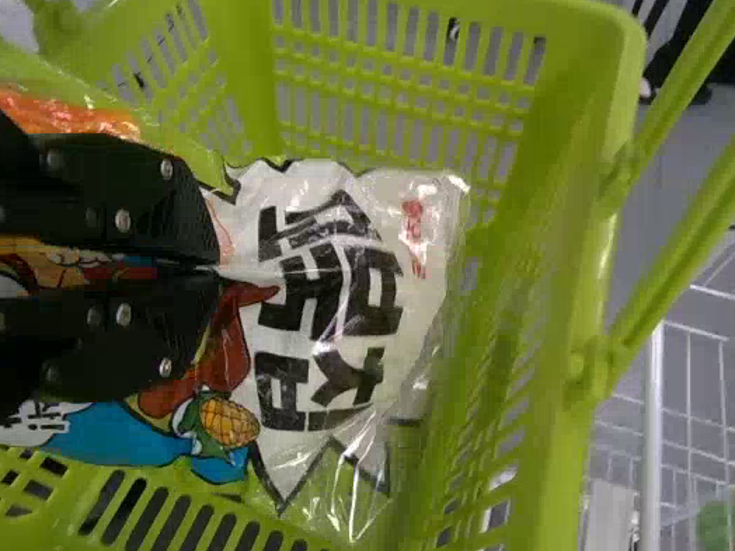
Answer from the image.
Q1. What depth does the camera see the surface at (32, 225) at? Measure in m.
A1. approximately 0.116 m

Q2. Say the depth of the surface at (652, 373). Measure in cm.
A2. approximately 36.9 cm

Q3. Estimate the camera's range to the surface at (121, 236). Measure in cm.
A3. approximately 13.6 cm

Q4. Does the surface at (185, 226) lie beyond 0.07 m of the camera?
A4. yep

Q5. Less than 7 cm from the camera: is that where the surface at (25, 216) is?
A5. nope

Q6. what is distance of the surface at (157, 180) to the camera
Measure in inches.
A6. approximately 5.7 in

